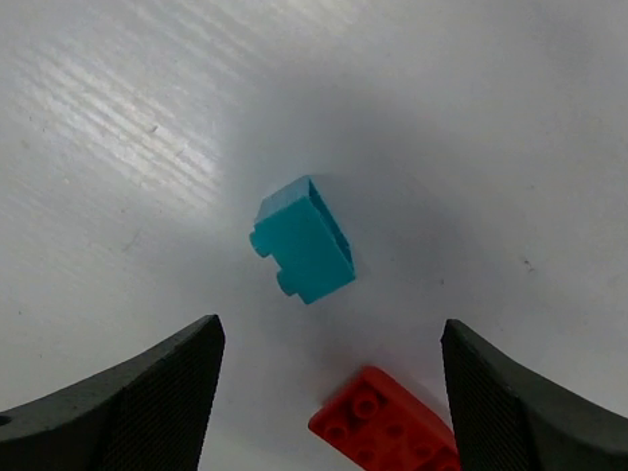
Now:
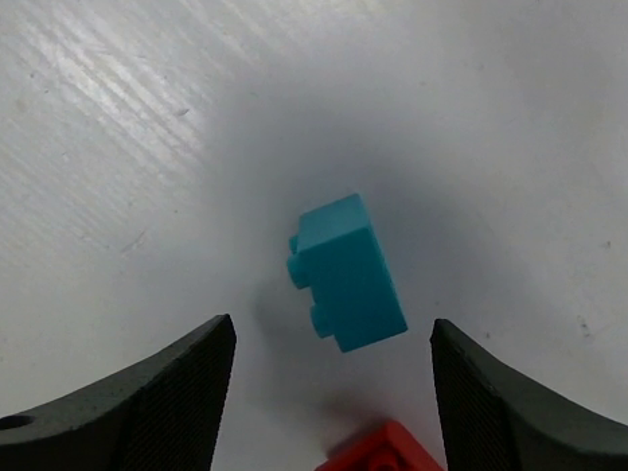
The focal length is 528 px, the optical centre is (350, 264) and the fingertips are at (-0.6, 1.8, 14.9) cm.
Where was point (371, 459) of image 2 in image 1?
[354, 398]
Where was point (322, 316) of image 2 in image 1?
[286, 278]
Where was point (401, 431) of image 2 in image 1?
[376, 371]
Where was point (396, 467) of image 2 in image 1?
[375, 402]
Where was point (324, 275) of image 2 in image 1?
[281, 243]
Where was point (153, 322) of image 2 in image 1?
[156, 306]
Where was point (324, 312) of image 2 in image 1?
[288, 274]
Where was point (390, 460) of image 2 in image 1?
[370, 397]
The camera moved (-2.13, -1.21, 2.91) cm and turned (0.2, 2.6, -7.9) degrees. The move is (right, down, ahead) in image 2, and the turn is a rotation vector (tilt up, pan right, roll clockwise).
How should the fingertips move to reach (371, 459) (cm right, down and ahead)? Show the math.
Match in image 1: (354, 398)
Lens distortion: small
Without the rotation = (354, 398) rotated by (-0.2, -2.6, 7.9) degrees = (311, 398)
Disparity in y = 398 − 459 = -61 px
Pixels from centre = 398 − 264 = 134 px
Depth = (focal length × move down − pixels from centre × move ahead) ÷ disparity = (528 × (-1.21) − 134 × 2.91) ÷ (-61) = (-638.88 − 389.94) ÷ (-61) = -1028.82 ÷ (-61) = 16.9 cm
Right of the camera = (x − centre x) × depth ÷ focal length = (371 − 350) × 16.9 ÷ 528 = 0.7 cm
Down from the camera = (y − centre y) × depth ÷ focal length = (459 − 264) × 16.9 ÷ 528 = 6.2 cm
Offset = (right, down, depth) − fingertips = (0.7, 6.2, 16.9) − (-0.6, 1.8, 14.9) = (1.3, 4.4, 2.0) cm
If I closed now, would that point be between the fingertips? no
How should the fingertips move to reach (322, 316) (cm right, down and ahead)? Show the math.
Match in image 1: (286, 278)
Lens distortion: small
Without the rotation = (286, 278) rotated by (-0.2, -2.6, 7.9) degrees = (260, 269)
Disparity in x = 260 − 322 = -62 px
Pixels from centre = 260 − 350 = -90 px
Depth = (focal length × move right − pixels from centre × move ahead) ÷ disparity = (528 × (-2.13) − (-90) × 2.91) ÷ (-62) = (-1124.64 − (-261.9)) ÷ (-62) = -862.74 ÷ (-62) = 13.9 cm
Right of the camera = (x − centre x) × depth ÷ focal length = (322 − 350) × 13.9 ÷ 528 = -0.7 cm
Down from the camera = (y − centre y) × depth ÷ focal length = (316 − 264) × 13.9 ÷ 528 = 1.4 cm
Offset = (right, down, depth) − fingertips = (-0.7, 1.4, 13.9) − (-0.6, 1.8, 14.9) = (-0.1, -0.4, -1.0) cm
If I closed now, would that point be between the fingertips? maybe
